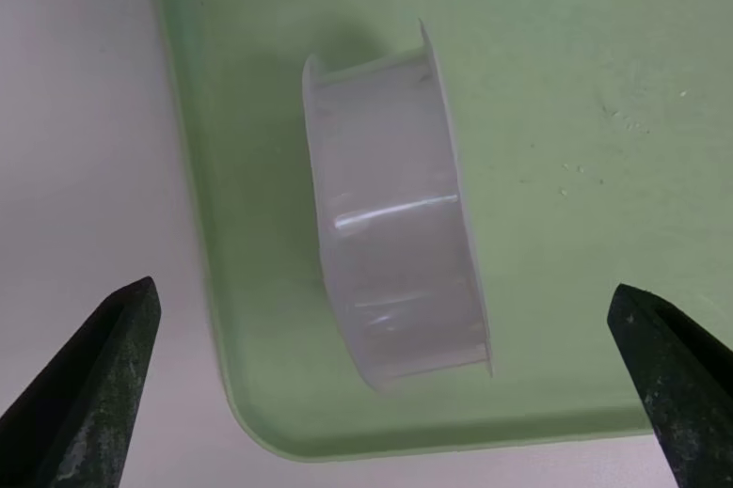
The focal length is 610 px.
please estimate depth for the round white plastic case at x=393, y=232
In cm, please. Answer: 14.0 cm from the camera.
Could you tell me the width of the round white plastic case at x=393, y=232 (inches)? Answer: About 1.3 in, judging by the image.
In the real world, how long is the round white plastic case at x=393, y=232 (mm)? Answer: 80 mm end to end.
